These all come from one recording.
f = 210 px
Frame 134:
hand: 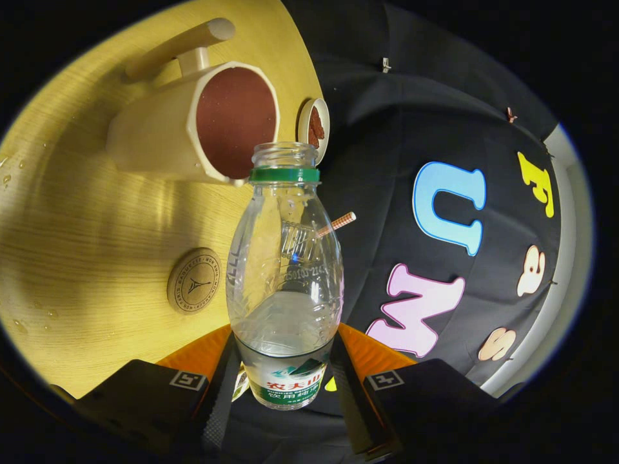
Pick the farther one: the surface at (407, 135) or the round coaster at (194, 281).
the surface at (407, 135)

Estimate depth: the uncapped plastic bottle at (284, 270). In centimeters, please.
9.2cm

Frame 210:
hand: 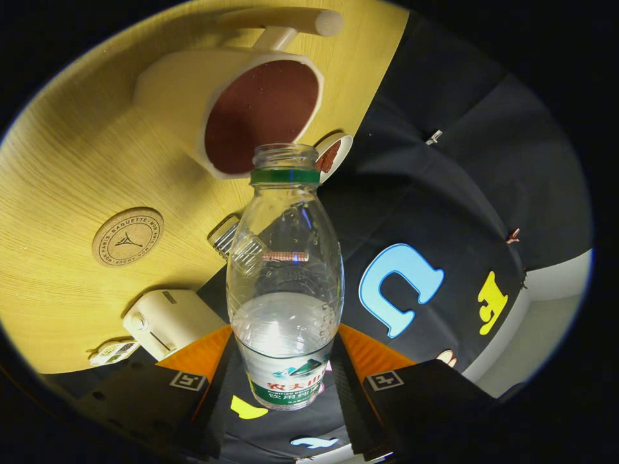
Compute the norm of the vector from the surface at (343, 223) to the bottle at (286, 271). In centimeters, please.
62.6cm

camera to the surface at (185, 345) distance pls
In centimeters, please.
25.6cm

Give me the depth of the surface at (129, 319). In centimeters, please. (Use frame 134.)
14.6cm

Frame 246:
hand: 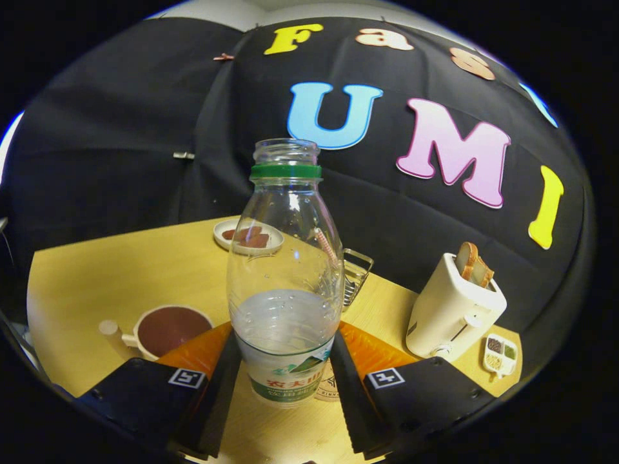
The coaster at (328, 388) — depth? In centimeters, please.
18.7cm

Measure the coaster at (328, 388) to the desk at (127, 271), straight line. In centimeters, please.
42.7cm

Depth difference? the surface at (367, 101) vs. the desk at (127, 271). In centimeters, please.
22.0cm

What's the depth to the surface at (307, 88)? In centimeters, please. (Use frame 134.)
44.0cm

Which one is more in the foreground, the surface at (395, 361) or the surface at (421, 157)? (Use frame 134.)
the surface at (395, 361)

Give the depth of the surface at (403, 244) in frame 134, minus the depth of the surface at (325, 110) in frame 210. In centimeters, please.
26.8cm

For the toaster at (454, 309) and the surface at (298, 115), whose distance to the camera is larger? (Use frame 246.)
the surface at (298, 115)

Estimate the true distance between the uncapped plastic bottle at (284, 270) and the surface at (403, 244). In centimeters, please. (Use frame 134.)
60.3cm

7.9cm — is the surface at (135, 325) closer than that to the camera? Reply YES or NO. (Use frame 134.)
NO

